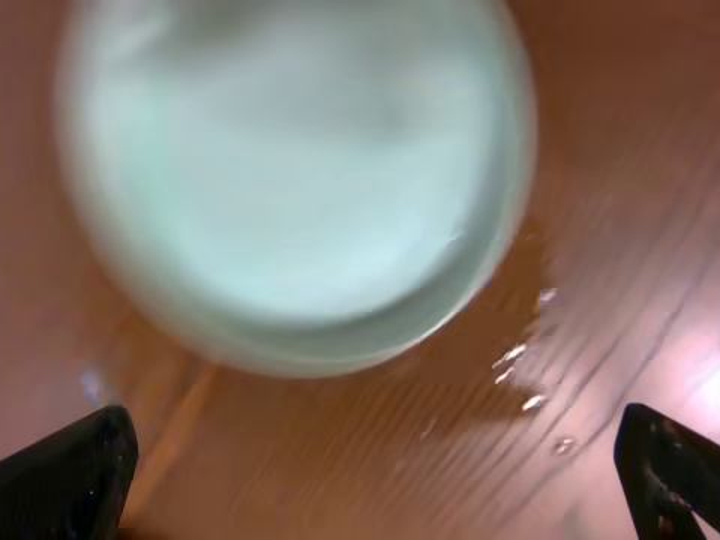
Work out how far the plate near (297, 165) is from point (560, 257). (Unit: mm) 123
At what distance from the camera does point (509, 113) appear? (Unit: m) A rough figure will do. 0.19
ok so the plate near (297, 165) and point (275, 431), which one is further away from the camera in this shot point (275, 431)
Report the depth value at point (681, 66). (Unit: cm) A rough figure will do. 17
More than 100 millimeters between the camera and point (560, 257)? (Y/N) Y
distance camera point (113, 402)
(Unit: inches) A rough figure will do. 12
